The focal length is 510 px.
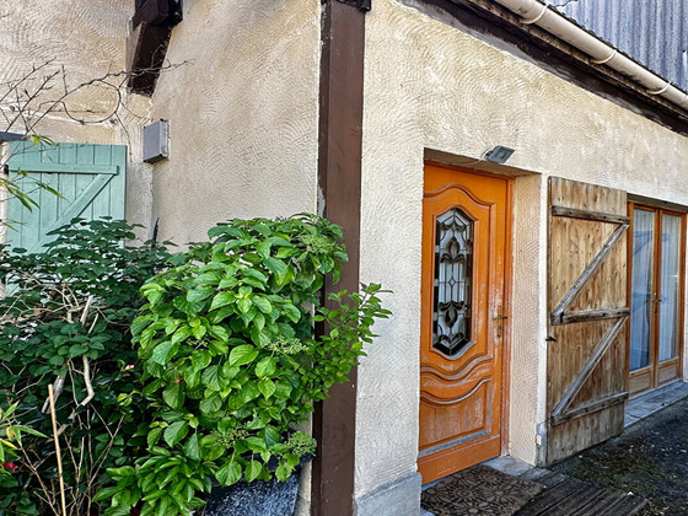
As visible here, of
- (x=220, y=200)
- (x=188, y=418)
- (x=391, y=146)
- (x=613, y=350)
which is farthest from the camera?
(x=613, y=350)

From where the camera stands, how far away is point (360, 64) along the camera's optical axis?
2520 millimetres

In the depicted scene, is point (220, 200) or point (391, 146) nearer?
point (391, 146)

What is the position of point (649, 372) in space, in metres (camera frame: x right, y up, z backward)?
(3.37, -1.27, -5.30)

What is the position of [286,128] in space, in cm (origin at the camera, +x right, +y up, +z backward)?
(-29, 68, -268)

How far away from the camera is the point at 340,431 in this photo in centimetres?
244

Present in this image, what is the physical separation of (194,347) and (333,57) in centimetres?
147

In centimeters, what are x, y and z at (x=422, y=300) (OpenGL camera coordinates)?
(50, -27, -317)

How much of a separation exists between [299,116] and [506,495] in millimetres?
2551

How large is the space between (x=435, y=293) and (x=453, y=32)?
62.3 inches

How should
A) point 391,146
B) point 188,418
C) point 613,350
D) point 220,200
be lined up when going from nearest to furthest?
1. point 188,418
2. point 391,146
3. point 220,200
4. point 613,350

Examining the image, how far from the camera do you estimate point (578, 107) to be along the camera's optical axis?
12.1 feet

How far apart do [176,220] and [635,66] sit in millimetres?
3702

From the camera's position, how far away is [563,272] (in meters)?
3.58

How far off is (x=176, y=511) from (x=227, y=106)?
2.30 metres

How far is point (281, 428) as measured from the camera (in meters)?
2.06

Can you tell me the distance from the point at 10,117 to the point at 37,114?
19cm

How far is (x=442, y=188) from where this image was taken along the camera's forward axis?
320 cm

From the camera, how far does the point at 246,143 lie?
3011 mm

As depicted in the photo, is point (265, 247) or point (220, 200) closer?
point (265, 247)

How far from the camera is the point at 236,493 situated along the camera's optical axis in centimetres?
211

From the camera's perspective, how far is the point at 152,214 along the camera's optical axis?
4.21m

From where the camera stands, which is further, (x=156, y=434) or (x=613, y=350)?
(x=613, y=350)
